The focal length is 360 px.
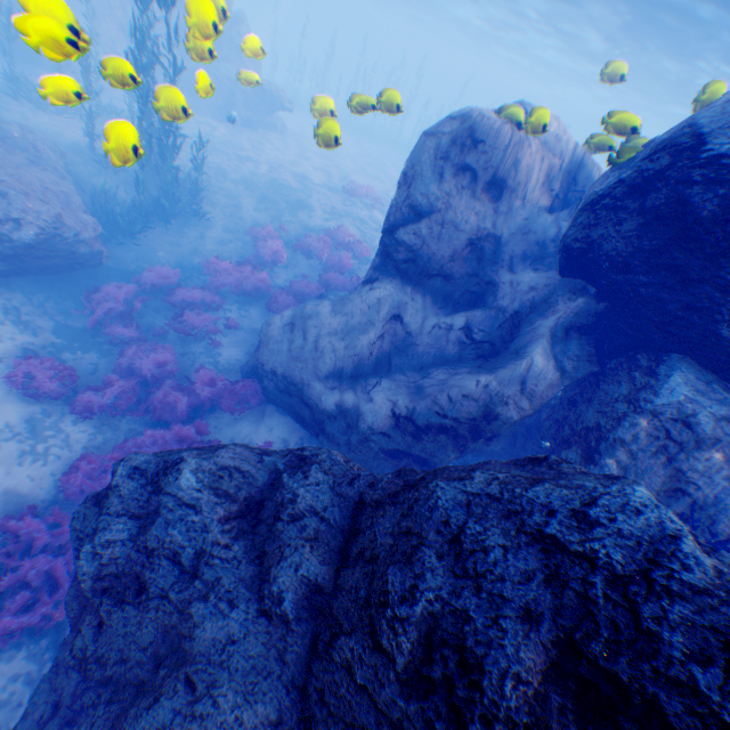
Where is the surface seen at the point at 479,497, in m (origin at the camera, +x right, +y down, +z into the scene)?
(0.91, 1.05, 2.90)

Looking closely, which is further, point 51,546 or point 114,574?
point 51,546

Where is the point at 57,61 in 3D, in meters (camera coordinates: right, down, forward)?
(-2.85, -2.82, 3.39)

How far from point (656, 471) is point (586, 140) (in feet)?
20.0

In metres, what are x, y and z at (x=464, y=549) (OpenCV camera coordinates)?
(0.73, 1.35, 2.67)

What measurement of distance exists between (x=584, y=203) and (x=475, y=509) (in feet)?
19.0

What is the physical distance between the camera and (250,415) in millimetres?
9586

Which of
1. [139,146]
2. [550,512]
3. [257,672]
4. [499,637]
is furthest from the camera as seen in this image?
[139,146]

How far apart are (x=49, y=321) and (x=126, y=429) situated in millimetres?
4180

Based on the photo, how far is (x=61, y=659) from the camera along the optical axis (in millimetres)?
4707

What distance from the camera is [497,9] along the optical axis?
28.7m

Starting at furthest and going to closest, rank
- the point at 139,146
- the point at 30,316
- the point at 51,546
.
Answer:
1. the point at 30,316
2. the point at 51,546
3. the point at 139,146

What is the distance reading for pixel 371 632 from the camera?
8.79 feet

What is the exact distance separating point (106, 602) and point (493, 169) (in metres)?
9.50

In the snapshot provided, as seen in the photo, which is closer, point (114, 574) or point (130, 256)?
point (114, 574)

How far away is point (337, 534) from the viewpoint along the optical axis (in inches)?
144

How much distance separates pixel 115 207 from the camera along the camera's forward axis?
14250 millimetres

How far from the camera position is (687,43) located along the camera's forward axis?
19.3 m

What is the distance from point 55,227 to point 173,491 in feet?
34.0

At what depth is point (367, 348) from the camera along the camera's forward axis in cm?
852

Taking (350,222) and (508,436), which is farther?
(350,222)

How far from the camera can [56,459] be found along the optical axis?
7.94 metres

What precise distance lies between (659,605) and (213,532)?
3756mm
